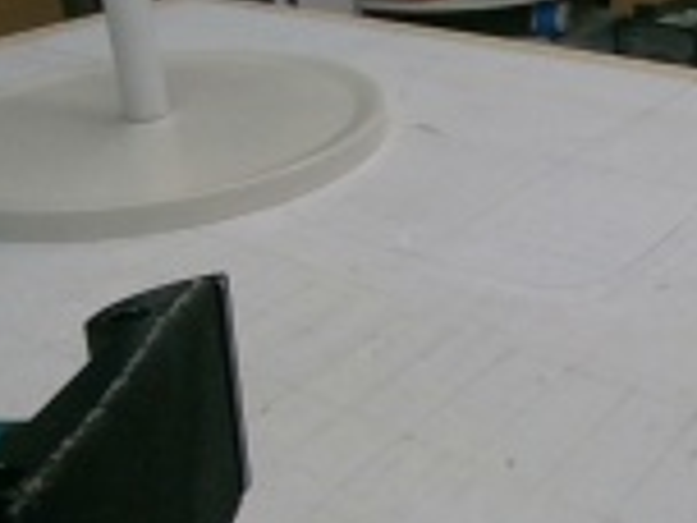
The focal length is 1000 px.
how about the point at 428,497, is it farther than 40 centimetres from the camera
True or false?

False.

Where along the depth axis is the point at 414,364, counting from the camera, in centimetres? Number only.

28.1

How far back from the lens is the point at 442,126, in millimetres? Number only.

456

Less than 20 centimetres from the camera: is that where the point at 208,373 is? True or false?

True.

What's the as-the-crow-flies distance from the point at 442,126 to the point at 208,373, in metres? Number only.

0.370

